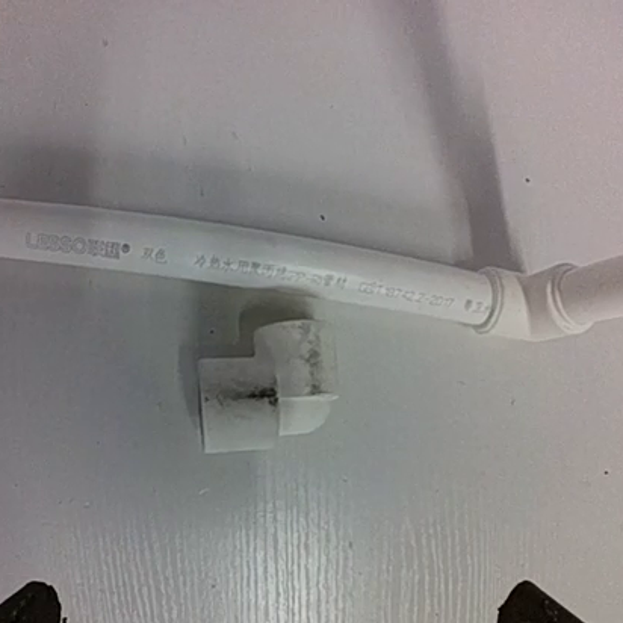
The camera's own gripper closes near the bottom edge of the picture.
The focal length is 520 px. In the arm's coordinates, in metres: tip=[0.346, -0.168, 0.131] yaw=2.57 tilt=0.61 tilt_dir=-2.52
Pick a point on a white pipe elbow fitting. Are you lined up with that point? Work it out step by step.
White pipe elbow fitting: pixel (275, 393)
Spot straight below the gripper: (214, 505)
Error right in the image ≈ 0.019 m
Error up in the image ≈ 0.048 m
Image right, in the arm's axes = (cos(yaw), sin(yaw)) = (cos(2.57), sin(2.57)) = (-0.841, 0.541)
Image up, in the arm's axes = (-sin(yaw), cos(yaw)) = (-0.541, -0.841)
Move = error right · image right + error up · image up = 0.019 · (-0.841, 0.541) + 0.048 · (-0.541, -0.841) = (-0.042, -0.030) m
Target = tip + move = (0.346, -0.168) + (-0.042, -0.030) = (0.304, -0.198) m
Length of the move = √((-0.042)² + (-0.030)²) = 0.052 m
Lined up (within 0.02 m)? 0.052 ≥ 0.02, so no
